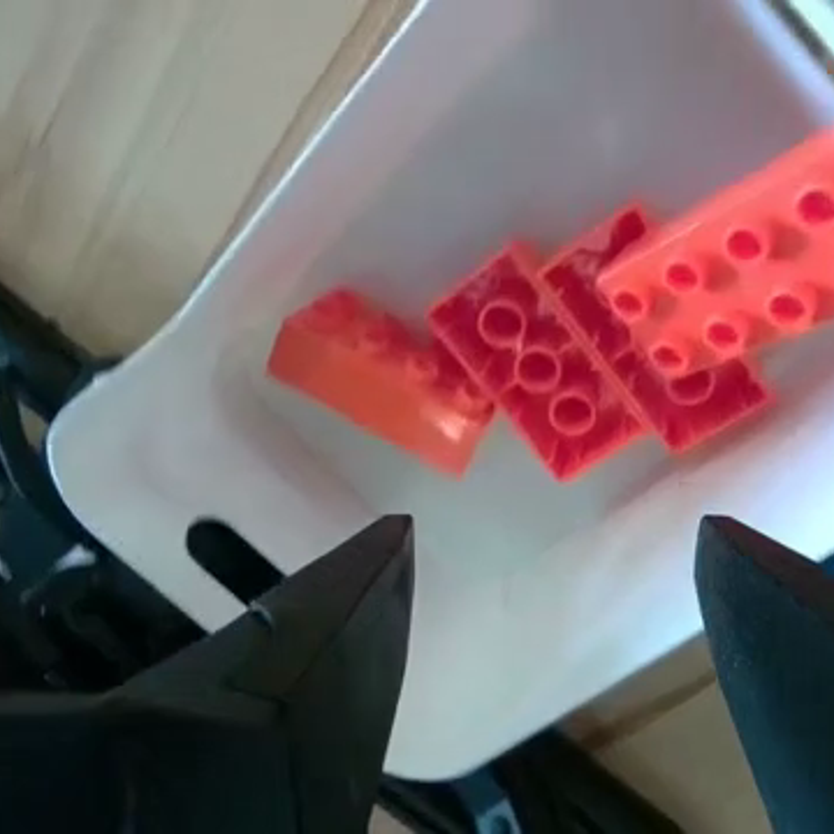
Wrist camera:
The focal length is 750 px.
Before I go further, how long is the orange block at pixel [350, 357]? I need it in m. 0.063 m.
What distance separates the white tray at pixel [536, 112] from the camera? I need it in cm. 20.2 cm.
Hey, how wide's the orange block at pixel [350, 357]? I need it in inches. 1.3 in.
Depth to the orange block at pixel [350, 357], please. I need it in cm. 20.9 cm.
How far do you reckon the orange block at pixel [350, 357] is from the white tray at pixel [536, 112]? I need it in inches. 3.3 in.
